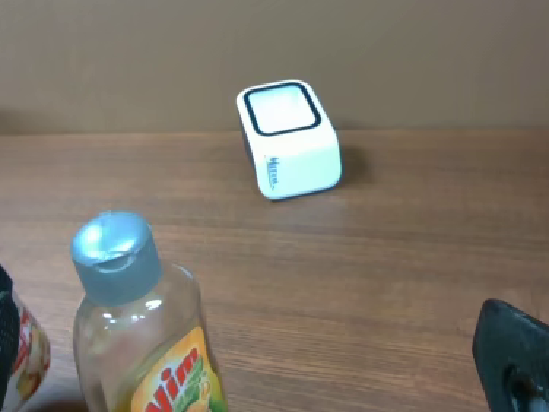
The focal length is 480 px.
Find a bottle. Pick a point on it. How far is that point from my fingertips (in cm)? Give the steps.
Where the fingertips would meet: pixel (245, 321), depth ~ 9.5 cm
Bottle: pixel (145, 361), depth ~ 18.6 cm
Ahead = object depth - fingertip depth = 18.6 - 9.5 = 9.1 cm
Right of the fingertips ~ -4.0 cm
Down from the fingertips ~ 4.9 cm
Total distance = sqrt(ahead**2 + right**2 + down**2) = sqrt(9.1**2 + (-4.0)**2 + 4.9**2) = 11.1 cm
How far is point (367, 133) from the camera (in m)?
0.613
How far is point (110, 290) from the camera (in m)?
0.177
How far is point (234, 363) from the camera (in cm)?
31.8
